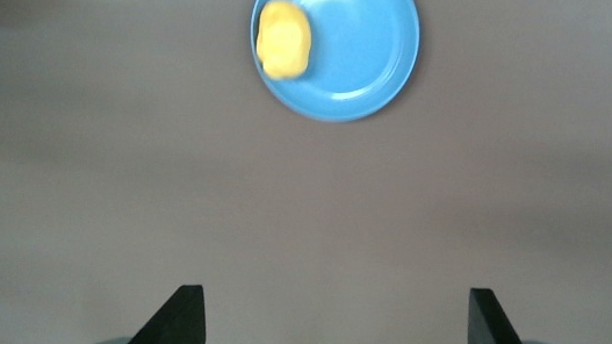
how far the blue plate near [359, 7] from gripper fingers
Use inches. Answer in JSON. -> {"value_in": 16.8}
